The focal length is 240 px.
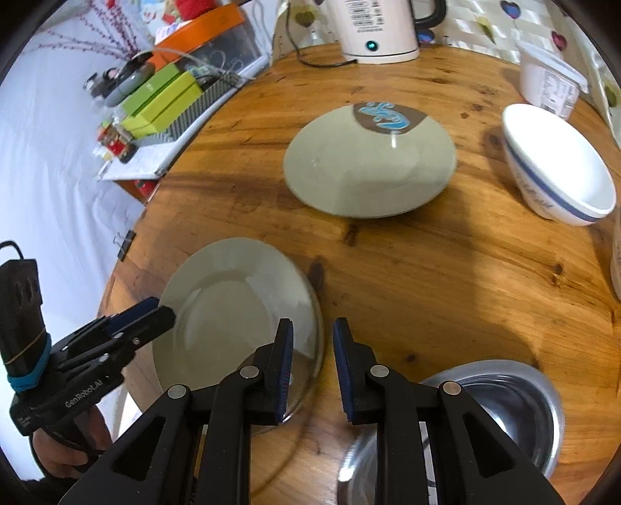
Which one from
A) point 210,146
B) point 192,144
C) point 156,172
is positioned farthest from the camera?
point 156,172

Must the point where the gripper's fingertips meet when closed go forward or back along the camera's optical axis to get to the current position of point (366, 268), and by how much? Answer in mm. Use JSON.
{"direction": "forward", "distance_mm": 32}

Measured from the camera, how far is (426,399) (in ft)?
0.208

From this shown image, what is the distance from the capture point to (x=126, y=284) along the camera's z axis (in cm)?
26.0

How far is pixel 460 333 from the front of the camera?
4.88 inches

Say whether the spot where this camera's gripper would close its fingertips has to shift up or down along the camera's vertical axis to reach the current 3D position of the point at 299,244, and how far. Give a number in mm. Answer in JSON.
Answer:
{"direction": "up", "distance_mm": 51}

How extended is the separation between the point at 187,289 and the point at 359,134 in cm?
20.8

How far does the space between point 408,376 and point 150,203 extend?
0.407 metres

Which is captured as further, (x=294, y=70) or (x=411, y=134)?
(x=294, y=70)

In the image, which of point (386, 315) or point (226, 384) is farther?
point (386, 315)

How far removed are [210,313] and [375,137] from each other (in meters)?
0.209

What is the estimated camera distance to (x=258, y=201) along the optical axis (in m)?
0.222

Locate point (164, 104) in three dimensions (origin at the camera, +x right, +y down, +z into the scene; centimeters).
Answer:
(-31.2, -33.9, 35.3)

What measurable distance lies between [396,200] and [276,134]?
0.610 ft

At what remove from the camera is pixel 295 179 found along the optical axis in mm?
191

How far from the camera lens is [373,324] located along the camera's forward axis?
0.478 feet

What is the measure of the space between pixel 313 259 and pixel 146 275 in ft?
0.714

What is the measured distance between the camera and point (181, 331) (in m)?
0.166

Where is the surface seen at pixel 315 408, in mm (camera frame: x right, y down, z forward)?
(4, 95, 135)

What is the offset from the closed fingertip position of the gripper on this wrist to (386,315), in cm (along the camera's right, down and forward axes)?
(4.8, -0.3, 1.6)

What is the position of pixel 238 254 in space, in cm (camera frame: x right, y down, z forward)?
(-5.1, -0.6, 16.6)

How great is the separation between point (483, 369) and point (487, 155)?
0.190 meters

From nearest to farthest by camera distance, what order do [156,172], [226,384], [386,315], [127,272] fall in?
[226,384] < [386,315] < [127,272] < [156,172]

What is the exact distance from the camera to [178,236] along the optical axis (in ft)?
0.814

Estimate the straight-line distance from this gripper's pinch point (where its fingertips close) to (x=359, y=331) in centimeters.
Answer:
3.6

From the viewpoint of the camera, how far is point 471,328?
12.2cm
